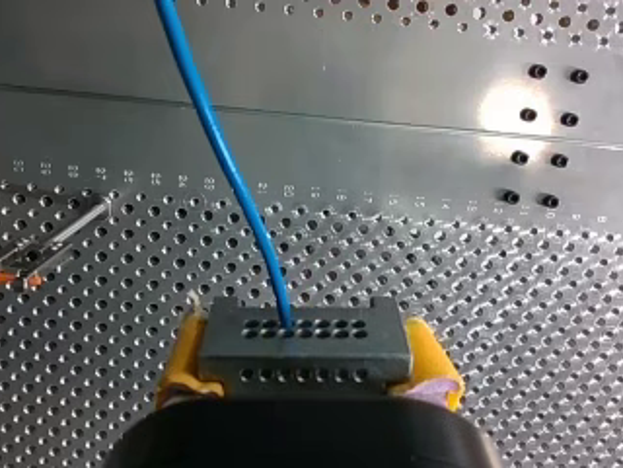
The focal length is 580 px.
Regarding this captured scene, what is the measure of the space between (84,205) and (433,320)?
28.7cm

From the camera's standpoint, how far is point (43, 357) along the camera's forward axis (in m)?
0.474

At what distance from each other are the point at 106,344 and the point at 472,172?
0.318 meters

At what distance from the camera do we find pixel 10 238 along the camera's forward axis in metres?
0.445

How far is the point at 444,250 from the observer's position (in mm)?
459

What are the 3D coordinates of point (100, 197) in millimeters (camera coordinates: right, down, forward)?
(-158, -27, 436)

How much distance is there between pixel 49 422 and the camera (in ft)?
1.604

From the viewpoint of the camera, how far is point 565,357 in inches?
19.23

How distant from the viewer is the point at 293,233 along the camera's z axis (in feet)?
1.481

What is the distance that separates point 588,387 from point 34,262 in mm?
439

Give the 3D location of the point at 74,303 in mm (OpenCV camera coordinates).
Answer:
(-189, 55, 464)

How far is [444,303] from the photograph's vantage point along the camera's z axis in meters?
0.471

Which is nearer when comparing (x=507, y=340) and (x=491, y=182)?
(x=491, y=182)

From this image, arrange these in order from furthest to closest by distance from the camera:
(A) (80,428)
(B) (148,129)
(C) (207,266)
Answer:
(A) (80,428), (C) (207,266), (B) (148,129)

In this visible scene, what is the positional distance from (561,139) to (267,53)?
222mm

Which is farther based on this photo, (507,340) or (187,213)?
(507,340)

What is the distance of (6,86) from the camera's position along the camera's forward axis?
1.372 ft

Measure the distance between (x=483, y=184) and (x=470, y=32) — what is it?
108mm

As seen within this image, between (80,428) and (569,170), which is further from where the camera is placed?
(80,428)

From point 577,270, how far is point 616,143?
3.92 inches

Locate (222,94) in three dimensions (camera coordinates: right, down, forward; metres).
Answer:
(-0.063, -0.099, 0.421)

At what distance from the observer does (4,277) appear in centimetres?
29.0

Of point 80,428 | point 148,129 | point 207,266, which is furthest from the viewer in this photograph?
point 80,428
